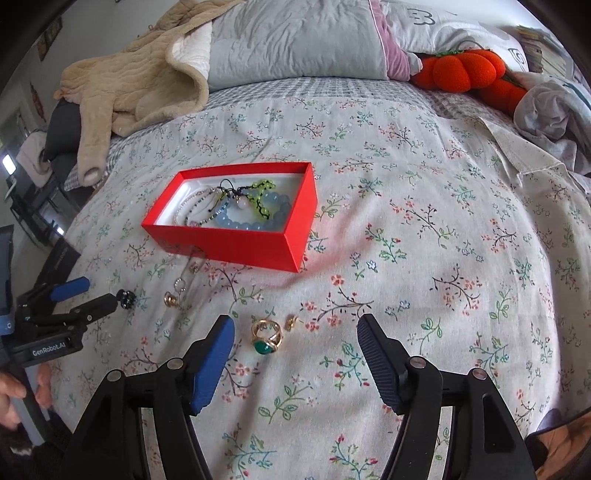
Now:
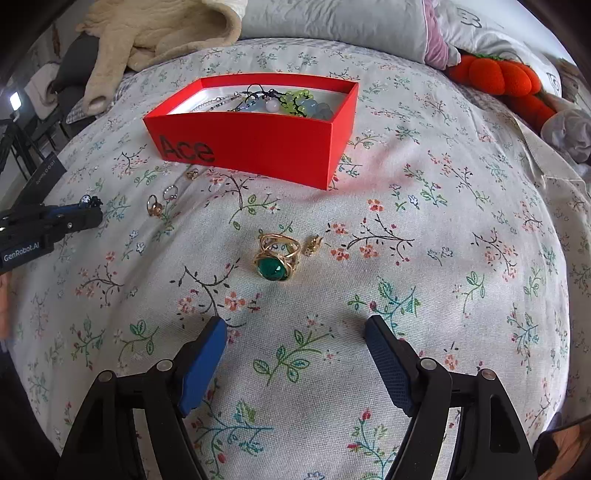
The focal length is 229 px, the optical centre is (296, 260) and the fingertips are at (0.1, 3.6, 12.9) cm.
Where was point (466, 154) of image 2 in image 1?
[430, 189]
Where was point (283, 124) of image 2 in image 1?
[251, 238]
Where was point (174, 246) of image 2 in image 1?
[193, 334]
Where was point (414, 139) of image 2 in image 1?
[375, 193]
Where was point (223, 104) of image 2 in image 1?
[203, 200]
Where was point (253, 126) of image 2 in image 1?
[229, 238]
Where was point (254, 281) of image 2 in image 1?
[253, 355]
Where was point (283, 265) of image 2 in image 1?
[269, 345]
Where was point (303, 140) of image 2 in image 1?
[268, 247]
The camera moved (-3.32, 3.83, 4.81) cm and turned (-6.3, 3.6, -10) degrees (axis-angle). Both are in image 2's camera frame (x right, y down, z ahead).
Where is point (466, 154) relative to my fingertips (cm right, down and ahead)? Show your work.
In image 1: (430, 189)
Lens distortion: too large to triangulate
Depth by eye ≈ 19.1 cm
Right of the camera ≈ 19.9 cm
Down from the camera ≈ -12.4 cm
Offset = (right, down, depth) - fingertips = (19.9, -12.4, 19.1) - (0.1, 3.6, 12.9) = (19.8, -16.0, 6.2) cm
Is that point where the fingertips would close? no
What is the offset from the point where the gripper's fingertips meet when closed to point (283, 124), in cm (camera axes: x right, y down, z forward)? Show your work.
In image 1: (251, 238)
Lens distortion: too large to triangulate
Depth by eye ≈ 12.0 cm
Right of the camera ≈ -0.8 cm
Down from the camera ≈ -8.1 cm
Offset = (right, down, depth) - fingertips = (-0.8, -8.1, 12.0) - (0.1, 3.6, 12.9) = (-0.9, -11.7, -0.9) cm
Is that point where the fingertips would close? no
